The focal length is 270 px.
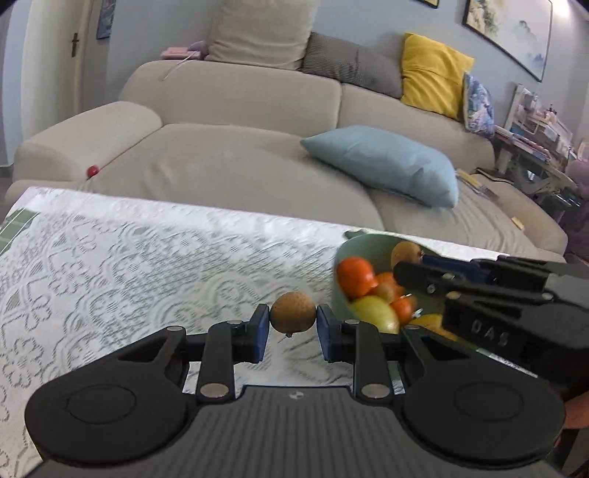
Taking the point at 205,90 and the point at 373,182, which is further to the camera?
the point at 205,90

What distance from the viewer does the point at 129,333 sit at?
24.4 centimetres

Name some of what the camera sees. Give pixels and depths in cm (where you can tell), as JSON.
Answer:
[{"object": "white lace tablecloth", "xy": [147, 265]}, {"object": "yellow-green fruit", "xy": [375, 313], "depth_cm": 26.0}, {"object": "small round brown fruit", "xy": [293, 313], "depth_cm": 14.5}, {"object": "green bowl", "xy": [350, 250], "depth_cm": 32.2}, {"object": "small red ball", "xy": [92, 170], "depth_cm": 54.1}, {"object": "beige sofa", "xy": [239, 165], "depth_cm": 64.1}]

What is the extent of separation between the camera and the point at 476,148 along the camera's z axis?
47.53 inches

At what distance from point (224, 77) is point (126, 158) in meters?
0.628

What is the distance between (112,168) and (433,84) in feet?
4.527

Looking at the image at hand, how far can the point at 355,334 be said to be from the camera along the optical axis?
10.0 cm

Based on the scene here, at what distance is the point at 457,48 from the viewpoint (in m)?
1.038

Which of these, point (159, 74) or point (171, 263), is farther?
point (159, 74)

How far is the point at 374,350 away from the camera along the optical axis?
8.1cm

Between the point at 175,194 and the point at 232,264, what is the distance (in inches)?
9.43

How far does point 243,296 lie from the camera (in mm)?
329

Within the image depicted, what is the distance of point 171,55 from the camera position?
3.106 ft

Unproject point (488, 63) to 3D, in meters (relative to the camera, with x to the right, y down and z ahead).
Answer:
(1.156, -1.097, 1.063)

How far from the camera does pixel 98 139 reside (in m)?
0.609

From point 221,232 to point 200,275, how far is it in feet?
0.337

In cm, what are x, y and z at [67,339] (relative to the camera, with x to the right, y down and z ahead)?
(-24.9, 10.2, 20.9)

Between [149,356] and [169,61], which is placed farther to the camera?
[169,61]
